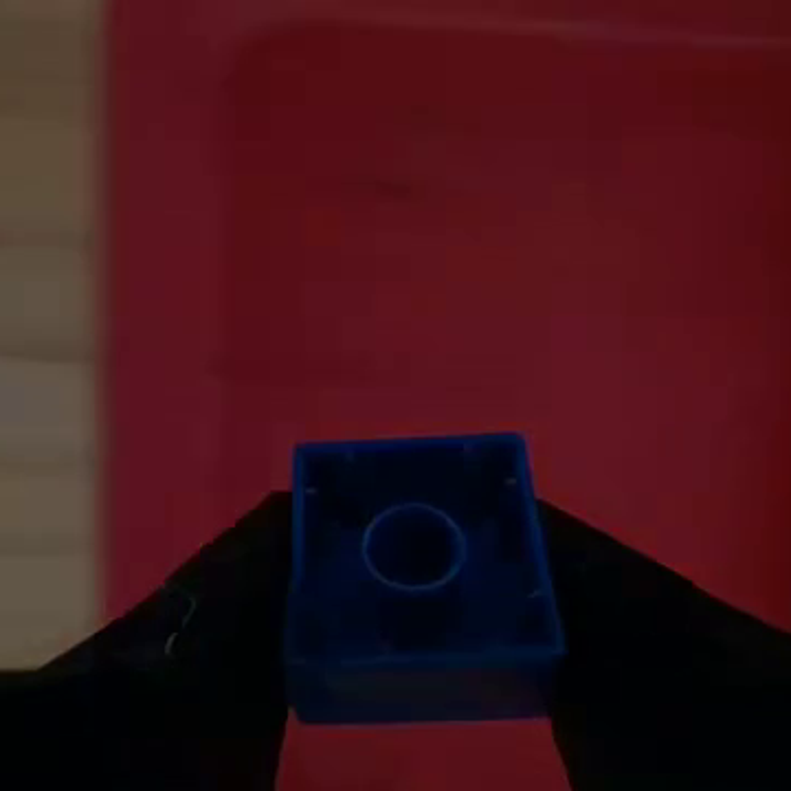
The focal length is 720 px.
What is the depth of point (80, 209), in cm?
18.0
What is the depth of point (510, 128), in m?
0.181
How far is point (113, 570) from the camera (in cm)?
19.3
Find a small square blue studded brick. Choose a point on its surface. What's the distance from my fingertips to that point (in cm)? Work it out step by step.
Where the fingertips would meet: pixel (418, 522), depth ≈ 10.9 cm
Small square blue studded brick: pixel (425, 640), depth ≈ 8.3 cm
Forward = object depth − fingertip depth = 8.3 − 10.9 = -2.6 cm
Right of the fingertips ≈ -0.2 cm
Down from the fingertips ≈ 0.9 cm
Total distance = √(forward² + right² + down²) = √((-2.6)² + (-0.2)² + 0.9²) = 2.8 cm
